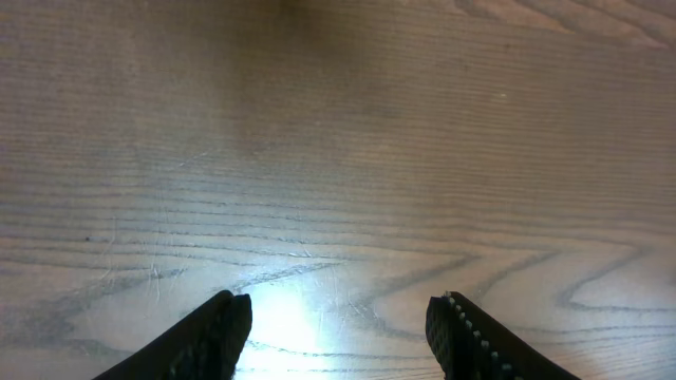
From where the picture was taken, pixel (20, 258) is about 19.8 cm away.
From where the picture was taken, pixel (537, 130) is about 27.4 cm away.
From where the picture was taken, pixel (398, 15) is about 23.1 cm away.
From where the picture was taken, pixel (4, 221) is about 19.3 cm away.
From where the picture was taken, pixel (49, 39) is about 18.5 cm away.
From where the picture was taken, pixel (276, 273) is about 23.9 cm away.
